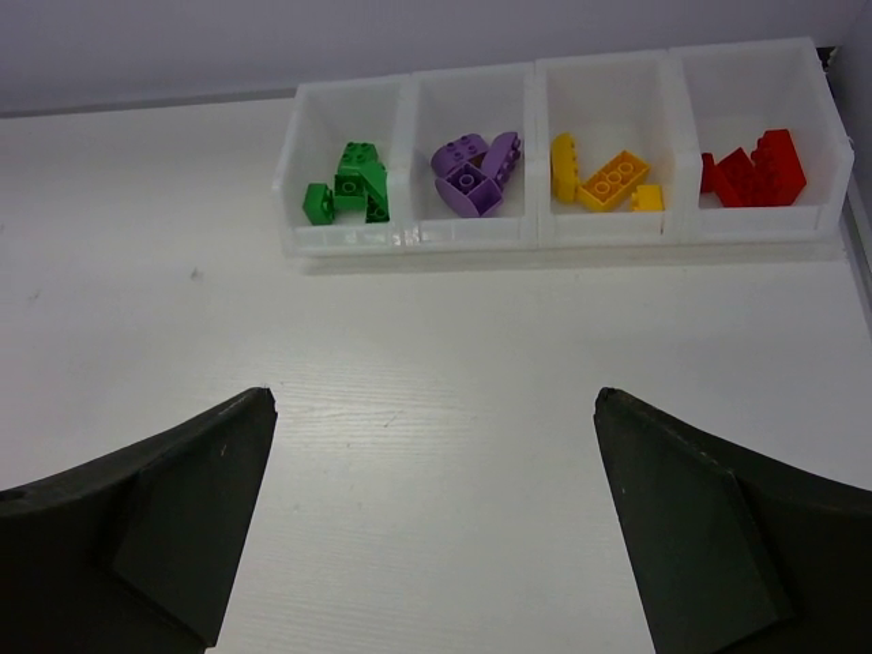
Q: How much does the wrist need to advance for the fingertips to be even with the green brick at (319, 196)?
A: 36.3 cm
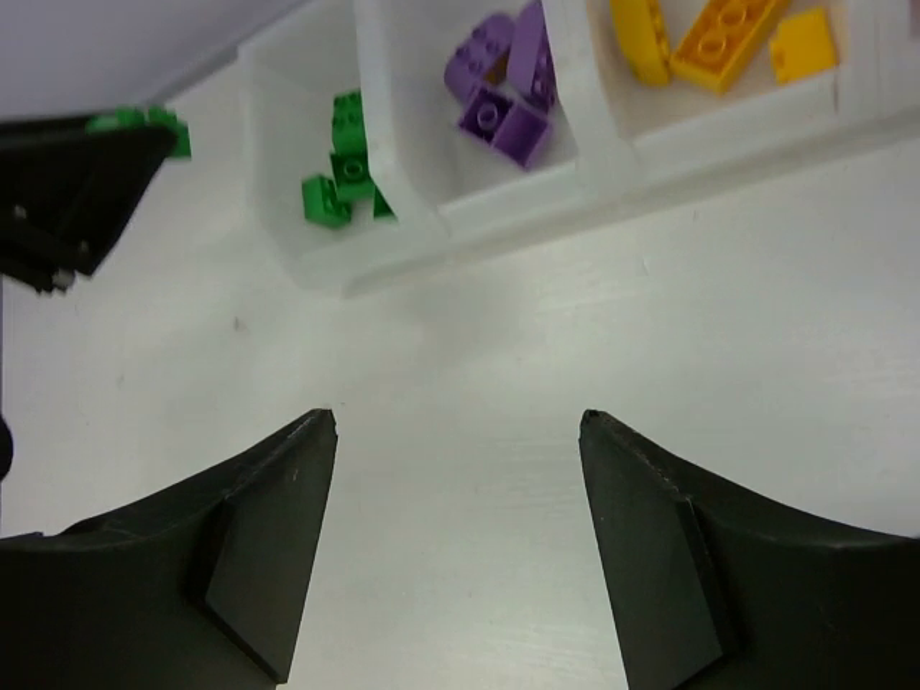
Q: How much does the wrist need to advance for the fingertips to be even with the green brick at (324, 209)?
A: 26.8 cm
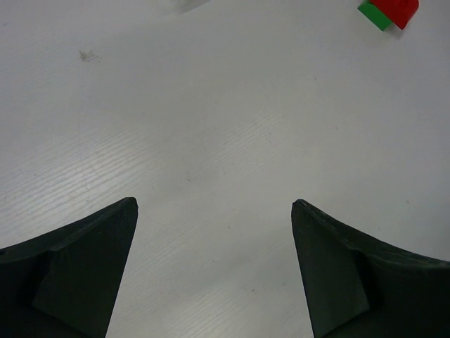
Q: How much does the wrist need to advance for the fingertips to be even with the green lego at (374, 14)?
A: 31.2 cm
